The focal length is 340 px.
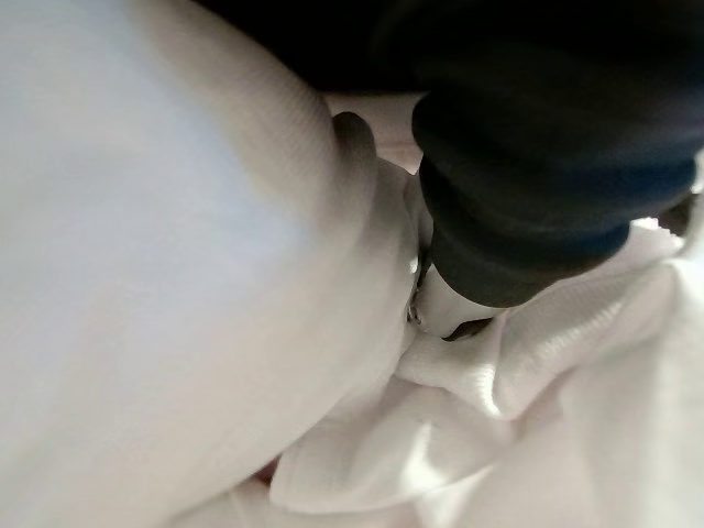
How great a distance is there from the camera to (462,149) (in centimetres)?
6.5

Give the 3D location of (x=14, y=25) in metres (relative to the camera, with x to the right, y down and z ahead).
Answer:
(-0.062, -0.046, 0.059)

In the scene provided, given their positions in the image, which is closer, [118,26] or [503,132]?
[503,132]

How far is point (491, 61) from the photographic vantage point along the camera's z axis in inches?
1.95

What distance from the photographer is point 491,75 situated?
5.1 cm

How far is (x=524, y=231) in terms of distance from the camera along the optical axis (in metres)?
0.07

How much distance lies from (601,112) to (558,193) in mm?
15

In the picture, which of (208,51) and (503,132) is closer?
(503,132)

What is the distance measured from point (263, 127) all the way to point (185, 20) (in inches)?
1.36

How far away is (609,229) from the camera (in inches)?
2.91

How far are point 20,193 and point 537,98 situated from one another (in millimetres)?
110

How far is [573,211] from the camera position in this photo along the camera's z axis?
66 millimetres

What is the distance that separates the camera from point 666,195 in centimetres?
6.4

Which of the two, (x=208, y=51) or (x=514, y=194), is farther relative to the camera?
(x=208, y=51)

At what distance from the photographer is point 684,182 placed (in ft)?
0.21

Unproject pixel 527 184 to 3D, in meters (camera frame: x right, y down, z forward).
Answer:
(0.030, -0.018, 0.063)

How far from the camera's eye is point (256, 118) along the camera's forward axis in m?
0.09

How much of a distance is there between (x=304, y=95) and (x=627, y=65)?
0.06 meters

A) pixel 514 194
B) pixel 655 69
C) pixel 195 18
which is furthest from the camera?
pixel 195 18

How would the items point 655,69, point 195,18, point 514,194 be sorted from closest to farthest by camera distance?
point 655,69 < point 514,194 < point 195,18

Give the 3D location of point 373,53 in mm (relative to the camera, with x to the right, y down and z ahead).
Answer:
(2, -40, 60)

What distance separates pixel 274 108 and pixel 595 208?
7.1cm
